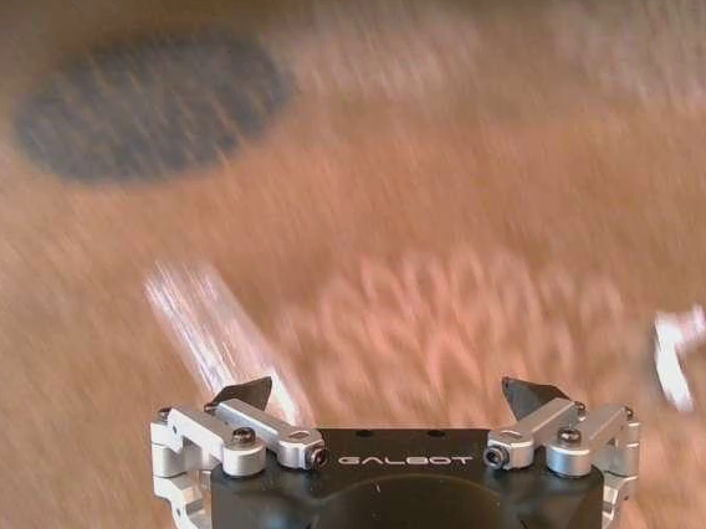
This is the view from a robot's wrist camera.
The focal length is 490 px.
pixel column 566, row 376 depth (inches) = 14
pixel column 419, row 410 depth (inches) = 14
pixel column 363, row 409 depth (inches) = 14
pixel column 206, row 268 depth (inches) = 17
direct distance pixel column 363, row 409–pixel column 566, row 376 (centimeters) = 16
